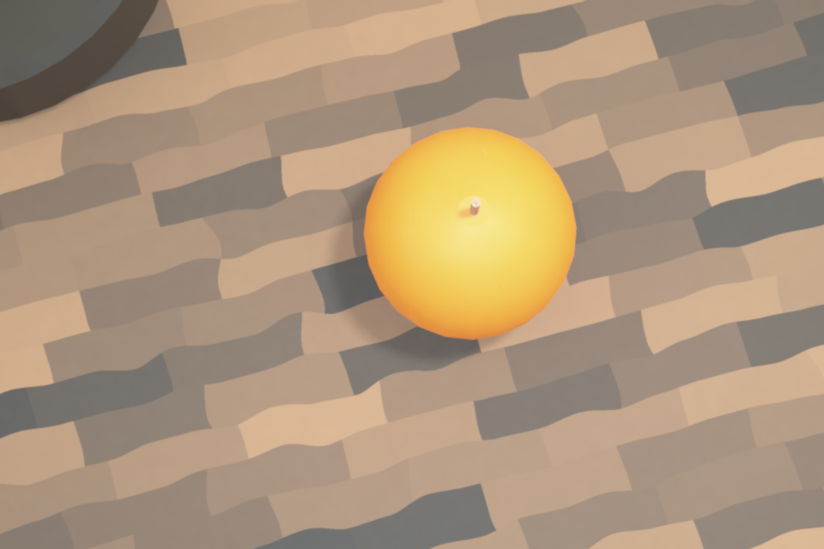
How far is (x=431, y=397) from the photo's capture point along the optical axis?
1.305 ft

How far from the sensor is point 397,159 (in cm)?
36.9

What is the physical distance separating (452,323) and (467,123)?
82 mm

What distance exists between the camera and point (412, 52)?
418mm

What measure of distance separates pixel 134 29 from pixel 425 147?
112mm

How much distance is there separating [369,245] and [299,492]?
8.2cm

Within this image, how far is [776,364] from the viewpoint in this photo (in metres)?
0.399

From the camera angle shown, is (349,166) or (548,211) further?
(349,166)

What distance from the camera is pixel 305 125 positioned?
1.357 ft

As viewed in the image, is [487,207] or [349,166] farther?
[349,166]

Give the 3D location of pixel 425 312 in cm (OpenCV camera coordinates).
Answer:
(0.4, 1.1, 36.1)

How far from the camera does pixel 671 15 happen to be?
42.0 cm

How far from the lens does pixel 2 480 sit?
1.290 feet

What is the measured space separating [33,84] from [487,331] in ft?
0.519

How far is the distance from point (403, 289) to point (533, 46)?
0.107 meters

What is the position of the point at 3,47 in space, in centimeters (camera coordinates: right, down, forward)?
(-12.2, -6.8, 38.2)

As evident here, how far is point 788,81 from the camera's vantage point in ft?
1.366

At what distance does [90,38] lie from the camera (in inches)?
15.23

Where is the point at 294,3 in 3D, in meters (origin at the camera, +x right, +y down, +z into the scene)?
(-0.039, -0.090, 0.421)

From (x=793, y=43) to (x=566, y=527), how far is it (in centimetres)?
17.5
